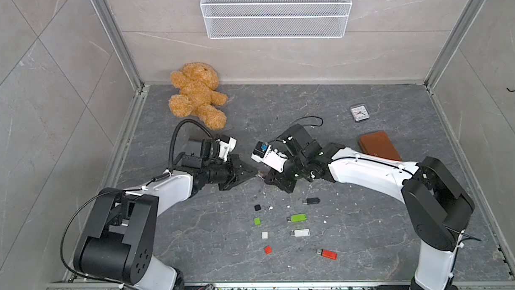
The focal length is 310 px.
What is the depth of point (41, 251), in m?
0.760
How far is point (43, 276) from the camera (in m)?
0.757
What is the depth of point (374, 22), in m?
1.057
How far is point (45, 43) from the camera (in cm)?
76.1
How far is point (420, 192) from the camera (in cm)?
48.7
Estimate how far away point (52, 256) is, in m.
0.776
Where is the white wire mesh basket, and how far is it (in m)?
(225, 15), 0.953 m
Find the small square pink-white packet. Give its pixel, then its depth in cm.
(360, 113), 111.2 cm
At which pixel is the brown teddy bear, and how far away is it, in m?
(197, 83), 1.113 m
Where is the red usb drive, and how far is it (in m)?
(324, 253), 0.826 m
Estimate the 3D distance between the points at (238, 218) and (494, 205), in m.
0.775
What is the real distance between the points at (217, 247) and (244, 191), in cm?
17.5
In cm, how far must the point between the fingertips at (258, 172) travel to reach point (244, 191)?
10.1
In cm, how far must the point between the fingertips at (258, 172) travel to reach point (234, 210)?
14.1
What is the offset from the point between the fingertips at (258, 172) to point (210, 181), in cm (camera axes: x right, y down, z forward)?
-12.3, 0.6, -7.8
